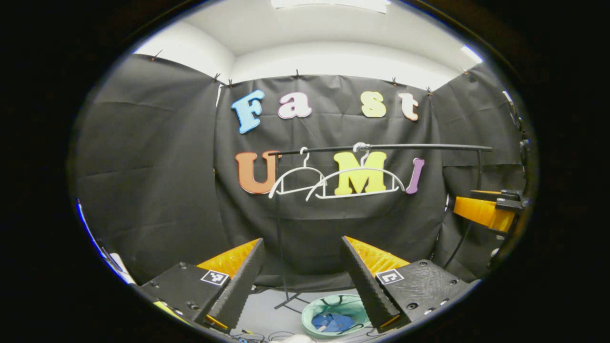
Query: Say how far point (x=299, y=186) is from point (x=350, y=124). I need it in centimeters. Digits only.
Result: 51.8
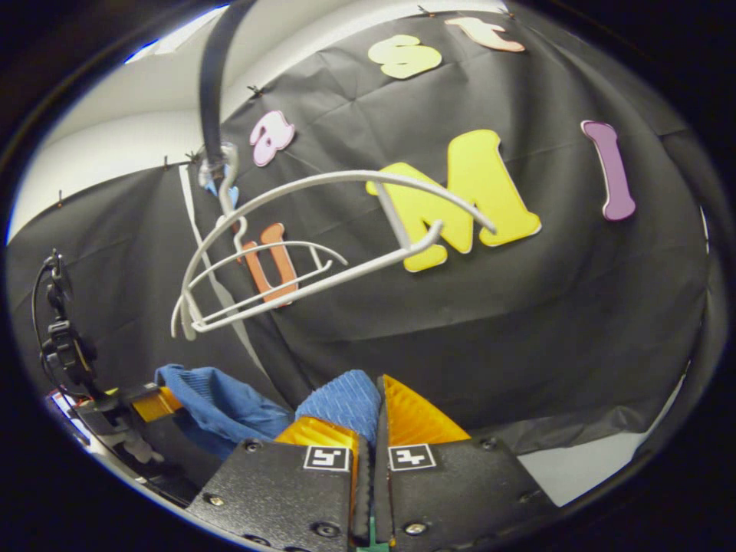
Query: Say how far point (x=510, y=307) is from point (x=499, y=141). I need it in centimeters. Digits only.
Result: 44.2
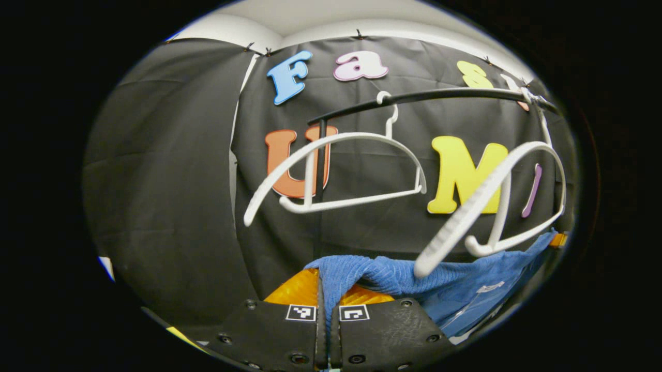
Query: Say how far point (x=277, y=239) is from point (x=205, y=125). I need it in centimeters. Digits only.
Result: 59.0
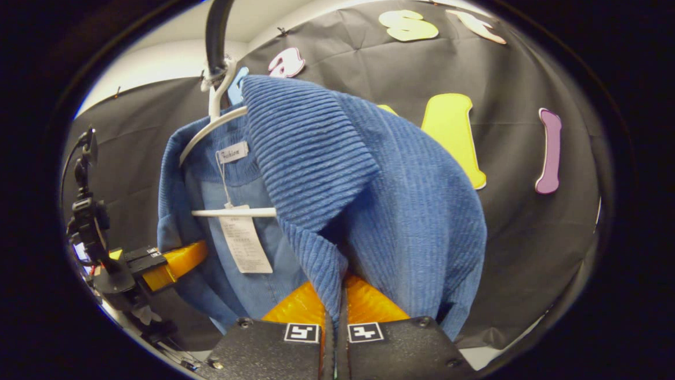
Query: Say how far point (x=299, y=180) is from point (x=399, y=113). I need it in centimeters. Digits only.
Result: 47.3
